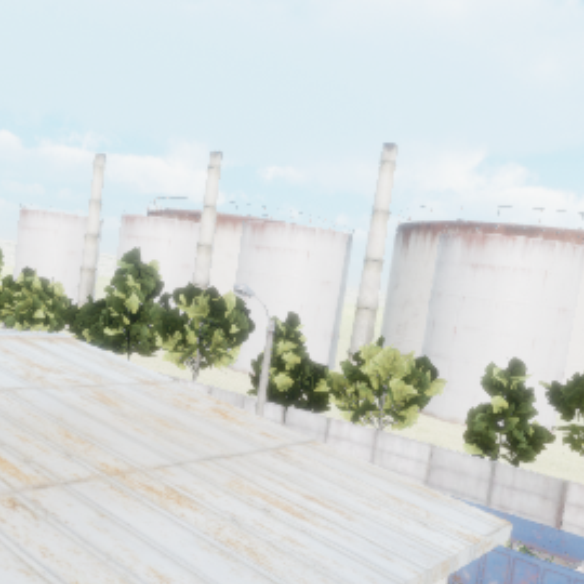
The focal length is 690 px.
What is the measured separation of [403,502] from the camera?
25.2 feet

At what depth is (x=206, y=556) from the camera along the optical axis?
5282 millimetres

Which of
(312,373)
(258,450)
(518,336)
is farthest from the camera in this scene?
(518,336)

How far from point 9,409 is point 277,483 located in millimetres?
3222

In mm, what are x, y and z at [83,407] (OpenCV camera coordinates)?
(-2650, 1493, 8432)

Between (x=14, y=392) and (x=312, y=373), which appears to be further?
(x=312, y=373)

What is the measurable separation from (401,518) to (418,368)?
33.6m

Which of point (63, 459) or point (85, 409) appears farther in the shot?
point (85, 409)

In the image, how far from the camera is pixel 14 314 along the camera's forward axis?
57412mm

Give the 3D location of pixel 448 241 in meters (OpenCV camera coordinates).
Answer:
(14.38, -4.32, 67.26)

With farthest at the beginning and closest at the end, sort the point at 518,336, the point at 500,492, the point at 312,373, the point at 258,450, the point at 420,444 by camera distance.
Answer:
the point at 518,336 → the point at 312,373 → the point at 420,444 → the point at 500,492 → the point at 258,450

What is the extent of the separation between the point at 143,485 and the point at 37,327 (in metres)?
53.2

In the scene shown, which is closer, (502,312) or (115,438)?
(115,438)

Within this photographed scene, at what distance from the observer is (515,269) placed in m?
63.0

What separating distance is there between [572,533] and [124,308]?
3324 cm

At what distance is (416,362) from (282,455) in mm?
32183

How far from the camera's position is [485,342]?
63405mm

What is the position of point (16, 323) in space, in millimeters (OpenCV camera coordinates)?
(-22979, 2808, 55491)

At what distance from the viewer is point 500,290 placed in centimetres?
6322

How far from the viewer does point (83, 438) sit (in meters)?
7.33

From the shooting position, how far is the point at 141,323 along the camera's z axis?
52163mm

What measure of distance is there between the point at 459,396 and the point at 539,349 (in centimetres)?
798

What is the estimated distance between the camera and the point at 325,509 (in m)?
6.93
